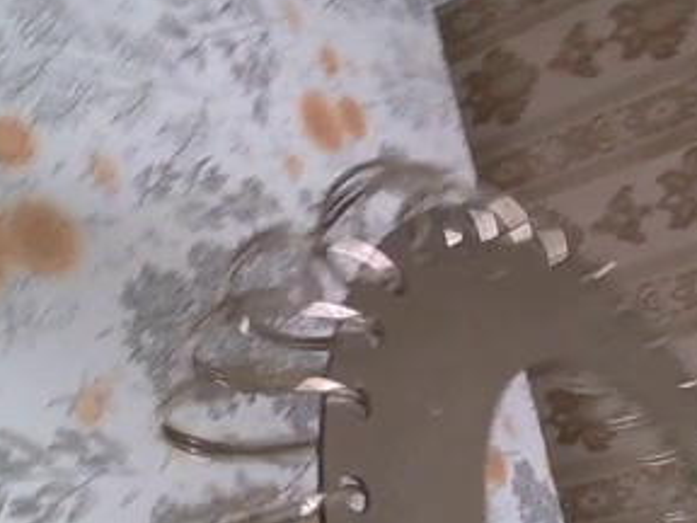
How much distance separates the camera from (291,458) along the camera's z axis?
1.488ft

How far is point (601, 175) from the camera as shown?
0.761 metres

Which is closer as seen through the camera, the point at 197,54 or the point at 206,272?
the point at 206,272

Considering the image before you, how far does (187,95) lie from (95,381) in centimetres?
17.0

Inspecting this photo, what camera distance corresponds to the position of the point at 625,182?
0.749 metres

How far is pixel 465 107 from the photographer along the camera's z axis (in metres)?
0.835

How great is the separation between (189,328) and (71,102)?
0.107 meters

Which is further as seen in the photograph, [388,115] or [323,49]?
[388,115]

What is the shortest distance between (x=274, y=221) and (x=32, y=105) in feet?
0.494

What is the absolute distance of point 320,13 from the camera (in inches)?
24.72

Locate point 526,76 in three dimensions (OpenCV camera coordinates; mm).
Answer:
(151, -155, 805)

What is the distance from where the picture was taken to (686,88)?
72.8 centimetres

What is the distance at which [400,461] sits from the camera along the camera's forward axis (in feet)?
0.306

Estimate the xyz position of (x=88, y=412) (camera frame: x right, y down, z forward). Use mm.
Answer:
(-99, 58, 363)

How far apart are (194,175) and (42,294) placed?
0.395ft

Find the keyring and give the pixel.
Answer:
(429,398)

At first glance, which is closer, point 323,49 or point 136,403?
point 136,403

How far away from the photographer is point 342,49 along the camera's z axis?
638mm
